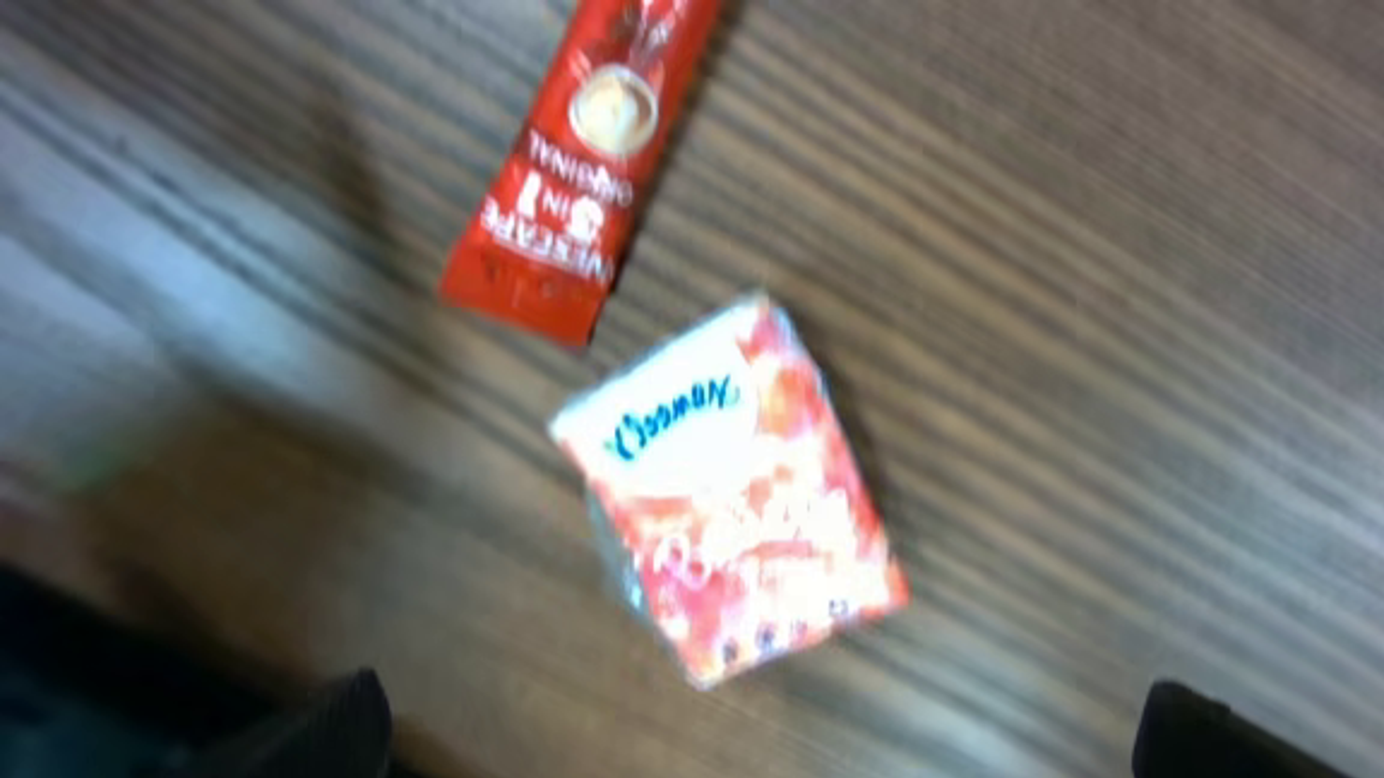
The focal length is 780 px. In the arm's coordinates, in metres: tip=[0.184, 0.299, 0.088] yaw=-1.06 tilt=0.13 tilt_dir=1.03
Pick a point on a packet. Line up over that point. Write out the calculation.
Packet: pixel (702, 440)
Going straight down, the gripper lands at: (784, 490)
Offset right in the image ≈ -0.016 m
Offset up in the image ≈ 0.011 m
Image right, in the arm's axes = (cos(yaw), sin(yaw)) = (cos(-1.06), sin(-1.06)) = (0.489, -0.872)
Image up, in the arm's axes = (-sin(yaw), cos(yaw)) = (0.872, 0.489)
Move = offset right × image right + offset up × image up = -0.016 × (0.489, -0.872) + 0.011 × (0.872, 0.489) = (0.002, 0.019) m
Goal = tip + move = (0.184, 0.299) + (0.002, 0.019) = (0.186, 0.318) m
Distance to move = √(0.002² + 0.019²) = 0.019 m
Already lined up (within 0.02 m)? 0.019 < 0.02, so yes
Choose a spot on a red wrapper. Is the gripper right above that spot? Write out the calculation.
Red wrapper: pixel (532, 274)
Going straight down, the gripper lands at: (784, 490)
Offset right in the image ≈ -0.057 m
Offset up in the image ≈ 0.041 m
Image right, in the arm's axes = (cos(yaw), sin(yaw)) = (cos(-1.06), sin(-1.06)) = (0.489, -0.872)
Image up, in the arm's axes = (-sin(yaw), cos(yaw)) = (0.872, 0.489)
Move = offset right × image right + offset up × image up = -0.057 × (0.489, -0.872) + 0.041 × (0.872, 0.489) = (0.008, 0.070) m
Goal = tip + move = (0.184, 0.299) + (0.008, 0.070) = (0.192, 0.369) m
Distance to move = √(0.008² + 0.070²) = 0.070 m
Lined up (within 0.02 m)? 0.070 ≥ 0.02, so no
